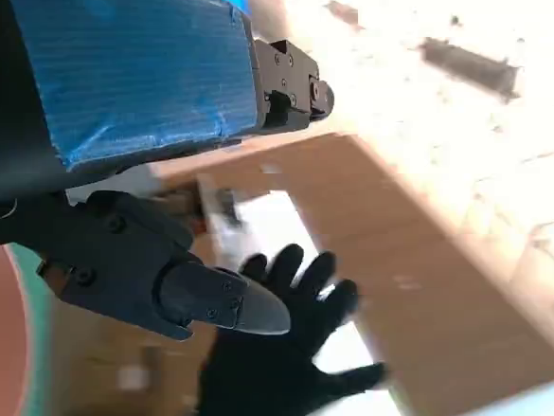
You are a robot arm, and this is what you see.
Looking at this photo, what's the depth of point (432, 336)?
Approx. 190 cm
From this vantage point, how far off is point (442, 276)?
Approx. 224 cm
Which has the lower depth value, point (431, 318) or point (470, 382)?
Point (470, 382)
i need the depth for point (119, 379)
Approx. 183 cm
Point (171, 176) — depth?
Approx. 359 cm
